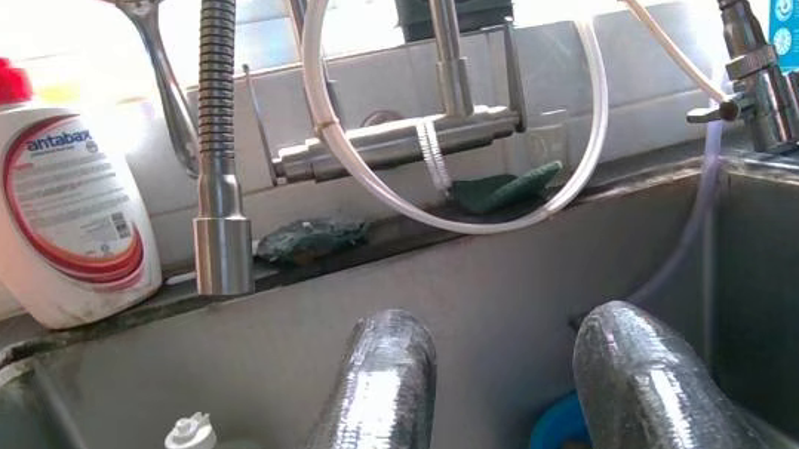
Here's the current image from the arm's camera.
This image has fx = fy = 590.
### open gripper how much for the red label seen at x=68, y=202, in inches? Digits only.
2.6

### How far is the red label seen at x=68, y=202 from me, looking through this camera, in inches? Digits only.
13.8

